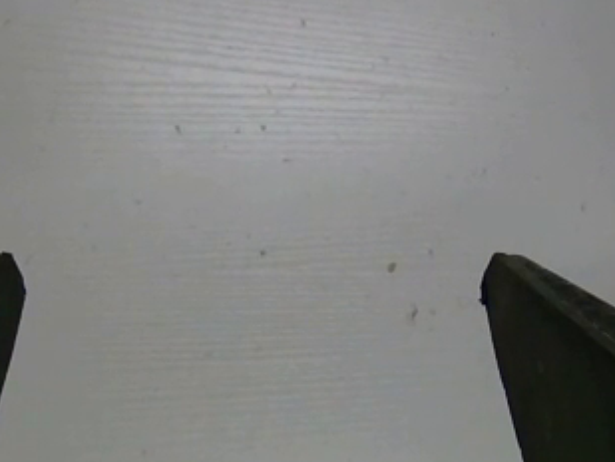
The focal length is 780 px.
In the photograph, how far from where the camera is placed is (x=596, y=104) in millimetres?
466

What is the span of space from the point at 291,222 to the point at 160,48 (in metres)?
0.11

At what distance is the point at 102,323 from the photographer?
1.172 feet

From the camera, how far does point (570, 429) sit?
11.2cm

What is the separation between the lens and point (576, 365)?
0.355 feet

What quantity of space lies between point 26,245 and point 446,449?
23.4 centimetres

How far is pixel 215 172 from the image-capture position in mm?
381

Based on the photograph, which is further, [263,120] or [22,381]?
[263,120]

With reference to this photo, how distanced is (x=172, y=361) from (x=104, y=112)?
4.79 inches

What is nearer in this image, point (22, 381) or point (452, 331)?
point (22, 381)

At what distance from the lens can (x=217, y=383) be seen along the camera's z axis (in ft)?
1.23

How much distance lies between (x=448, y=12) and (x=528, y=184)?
107 millimetres

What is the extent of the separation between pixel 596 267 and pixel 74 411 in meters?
0.30

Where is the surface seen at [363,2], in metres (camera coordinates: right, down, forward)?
(0.030, -0.124, 0.417)

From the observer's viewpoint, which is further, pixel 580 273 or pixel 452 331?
pixel 580 273

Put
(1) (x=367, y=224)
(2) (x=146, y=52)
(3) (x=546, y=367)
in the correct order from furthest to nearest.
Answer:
(1) (x=367, y=224) → (2) (x=146, y=52) → (3) (x=546, y=367)

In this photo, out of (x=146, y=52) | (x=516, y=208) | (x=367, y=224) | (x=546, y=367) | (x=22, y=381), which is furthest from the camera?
(x=516, y=208)

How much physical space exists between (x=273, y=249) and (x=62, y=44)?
0.14 m

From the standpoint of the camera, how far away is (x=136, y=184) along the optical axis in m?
0.37

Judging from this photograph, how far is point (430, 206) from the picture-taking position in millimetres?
421

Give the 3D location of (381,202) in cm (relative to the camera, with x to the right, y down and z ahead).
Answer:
(3.8, -1.6, 41.1)

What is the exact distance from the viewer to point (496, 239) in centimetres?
43.4

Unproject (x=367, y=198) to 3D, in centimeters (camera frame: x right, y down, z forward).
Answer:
(3.1, -1.8, 40.9)
